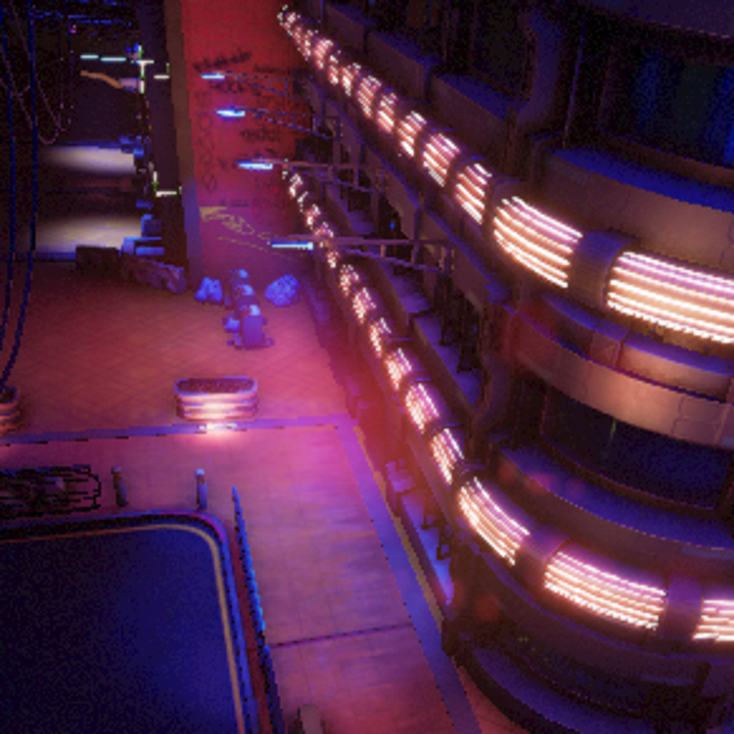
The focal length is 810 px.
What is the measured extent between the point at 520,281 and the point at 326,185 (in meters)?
15.4

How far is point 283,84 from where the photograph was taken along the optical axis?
30454mm

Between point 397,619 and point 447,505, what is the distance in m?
2.90

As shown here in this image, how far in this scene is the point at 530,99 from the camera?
11524 millimetres

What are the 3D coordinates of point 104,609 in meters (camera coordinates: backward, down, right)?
(-17.51, 5.23, -5.45)

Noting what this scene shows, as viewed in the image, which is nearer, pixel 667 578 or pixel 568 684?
pixel 667 578

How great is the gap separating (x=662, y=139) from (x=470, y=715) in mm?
10568

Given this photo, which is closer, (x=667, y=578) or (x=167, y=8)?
(x=667, y=578)

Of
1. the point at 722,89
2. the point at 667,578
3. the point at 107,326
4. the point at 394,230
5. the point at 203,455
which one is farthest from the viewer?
the point at 107,326

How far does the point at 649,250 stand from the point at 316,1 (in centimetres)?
1813

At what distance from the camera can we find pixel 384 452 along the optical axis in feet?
76.0

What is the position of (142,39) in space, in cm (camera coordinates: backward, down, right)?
(-3115, -1035, -701)

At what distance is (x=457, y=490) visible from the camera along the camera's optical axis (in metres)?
13.8

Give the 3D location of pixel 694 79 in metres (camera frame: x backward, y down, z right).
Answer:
(-9.98, -3.35, 3.97)

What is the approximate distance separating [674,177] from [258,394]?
17.6m

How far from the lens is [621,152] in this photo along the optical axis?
10777 mm

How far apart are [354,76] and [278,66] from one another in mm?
11537

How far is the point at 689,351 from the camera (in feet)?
34.4

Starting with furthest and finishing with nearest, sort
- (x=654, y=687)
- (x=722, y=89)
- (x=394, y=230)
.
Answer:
1. (x=394, y=230)
2. (x=654, y=687)
3. (x=722, y=89)

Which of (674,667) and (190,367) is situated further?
(190,367)

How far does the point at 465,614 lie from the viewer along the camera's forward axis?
15.7m

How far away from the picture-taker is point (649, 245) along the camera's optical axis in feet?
33.2

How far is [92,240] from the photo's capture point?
36.8m
